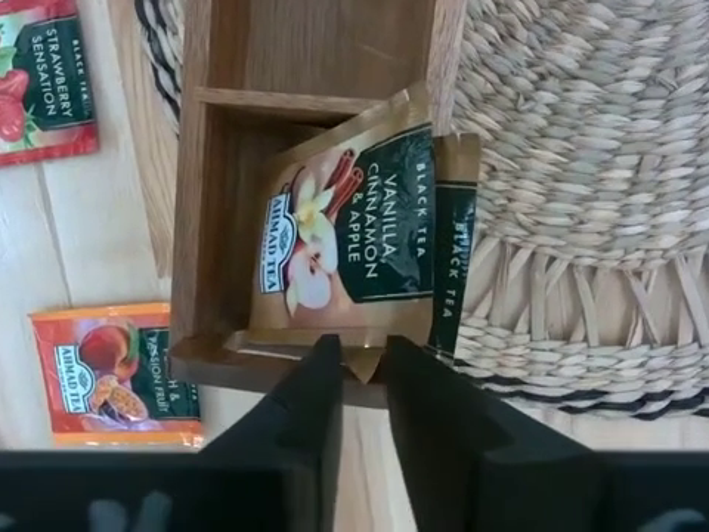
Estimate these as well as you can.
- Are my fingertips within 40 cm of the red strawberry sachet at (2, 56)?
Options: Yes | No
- Yes
